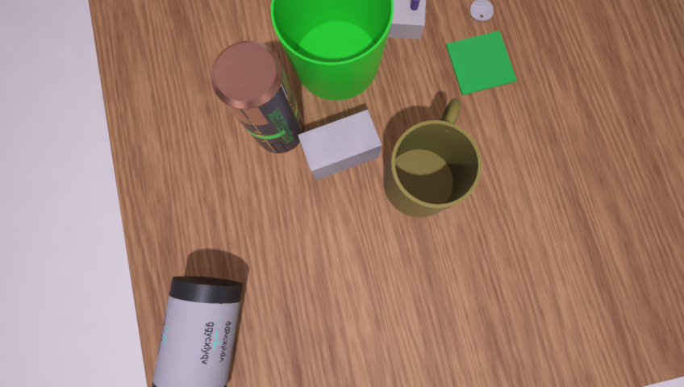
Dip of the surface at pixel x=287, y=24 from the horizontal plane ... 86°
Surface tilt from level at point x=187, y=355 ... 8°
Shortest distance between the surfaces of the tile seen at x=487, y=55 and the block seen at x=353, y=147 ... 11 centimetres
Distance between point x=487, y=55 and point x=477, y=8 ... 6 centimetres
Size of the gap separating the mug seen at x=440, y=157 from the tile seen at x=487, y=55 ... 5 centimetres
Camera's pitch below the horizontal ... 81°
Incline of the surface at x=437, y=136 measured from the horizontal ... 90°
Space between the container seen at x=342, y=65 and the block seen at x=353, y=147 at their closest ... 3 centimetres
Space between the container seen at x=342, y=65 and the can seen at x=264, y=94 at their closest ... 2 centimetres
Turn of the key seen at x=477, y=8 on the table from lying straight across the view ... 83°
